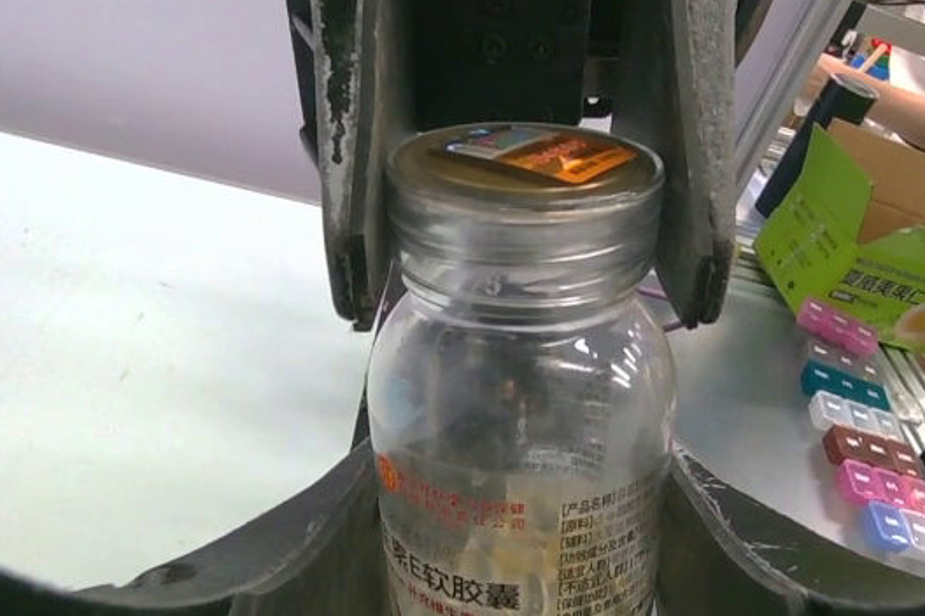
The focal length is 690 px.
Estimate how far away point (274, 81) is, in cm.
67.6
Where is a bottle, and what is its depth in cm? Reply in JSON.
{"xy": [521, 375], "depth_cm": 9.6}
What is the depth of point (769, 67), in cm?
70.8
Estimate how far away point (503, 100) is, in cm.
15.6
